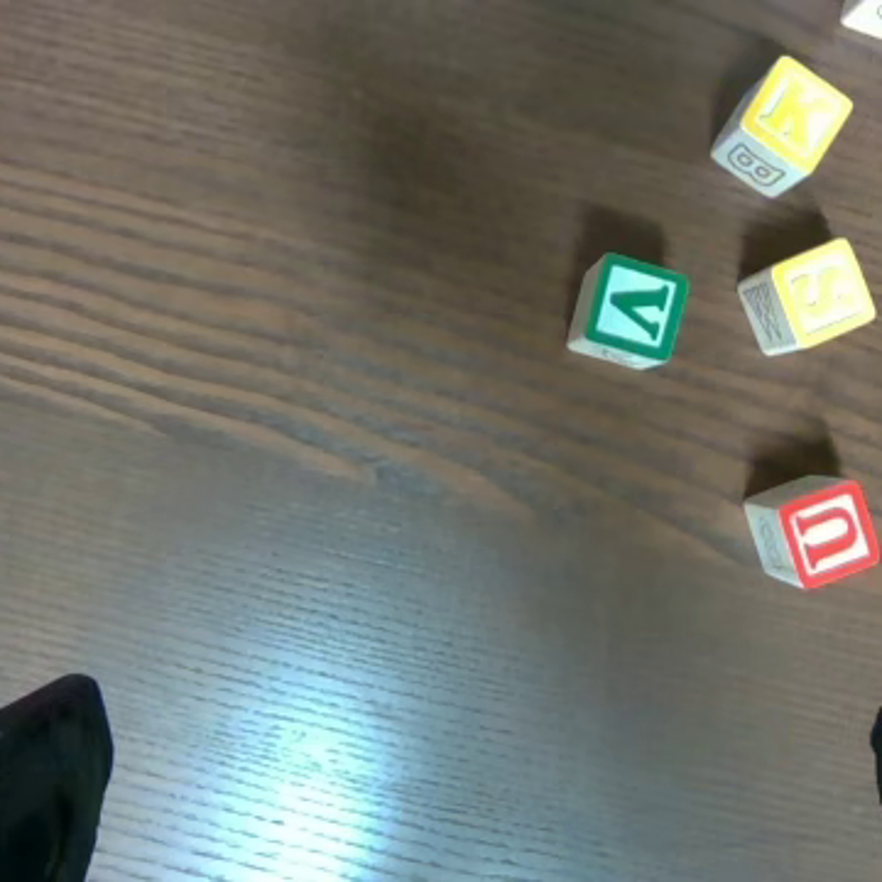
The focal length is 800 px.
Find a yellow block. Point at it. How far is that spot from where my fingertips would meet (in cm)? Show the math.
Where the fingertips would meet: at (478, 724), depth ≈ 9.5 cm
Yellow block: at (799, 111), depth ≈ 26.6 cm
Forward = object depth - fingertip depth = 26.6 - 9.5 = 17.1 cm
Right of the fingertips ≈ 10.6 cm
Down from the fingertips ≈ -14.5 cm
Total distance = sqrt(forward^2 + right^2 + down^2) = sqrt(17.1^2 + 10.6^2 + (-14.5)^2) = 24.8 cm
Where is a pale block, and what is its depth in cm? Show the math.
Location: (630, 307)
Edges: (580, 299), (679, 326)
Size in pixels = sqrt((679 - 580)^2 + (326 - 299)^2) = 103 px
Real size ≈ 3.4 cm
Distance = focal length * real size / size in pixels = 800 * 3.4 / 103 = 26.4 cm
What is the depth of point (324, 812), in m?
0.29
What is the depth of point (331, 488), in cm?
28.7
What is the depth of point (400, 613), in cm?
28.9
